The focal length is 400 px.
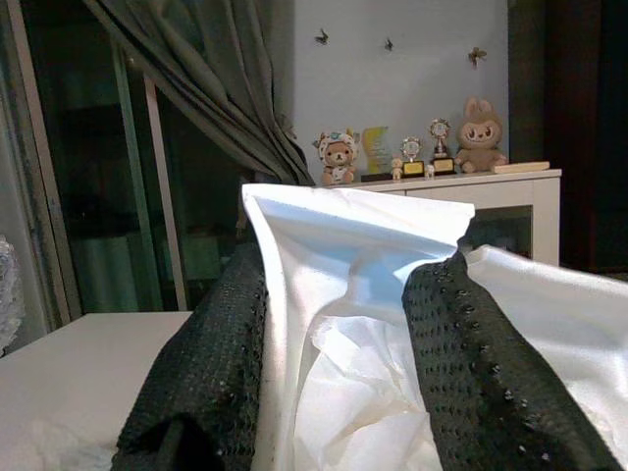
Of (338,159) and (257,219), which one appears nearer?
(257,219)

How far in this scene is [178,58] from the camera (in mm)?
1196

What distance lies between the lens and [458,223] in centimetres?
11.3

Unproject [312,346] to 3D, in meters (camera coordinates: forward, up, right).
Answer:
(0.096, -0.027, 0.000)

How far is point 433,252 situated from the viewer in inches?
3.97

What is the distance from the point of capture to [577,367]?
10.9 centimetres

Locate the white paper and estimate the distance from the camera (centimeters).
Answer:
(344, 295), 10.5 centimeters

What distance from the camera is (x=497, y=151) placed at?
3.732ft

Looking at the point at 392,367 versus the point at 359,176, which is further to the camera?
the point at 359,176

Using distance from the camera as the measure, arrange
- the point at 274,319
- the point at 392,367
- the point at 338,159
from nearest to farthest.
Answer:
the point at 274,319 < the point at 392,367 < the point at 338,159

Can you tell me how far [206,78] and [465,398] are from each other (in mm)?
1282

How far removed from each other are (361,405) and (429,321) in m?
0.03

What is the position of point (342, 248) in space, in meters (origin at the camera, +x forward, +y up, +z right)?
(0.102, -0.004, 0.008)

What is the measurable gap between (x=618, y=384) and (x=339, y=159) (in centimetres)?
107.9

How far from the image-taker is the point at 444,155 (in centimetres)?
115.4

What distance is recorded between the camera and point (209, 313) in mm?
65

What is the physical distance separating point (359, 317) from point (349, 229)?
2.5 centimetres

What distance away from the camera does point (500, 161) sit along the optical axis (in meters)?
1.13
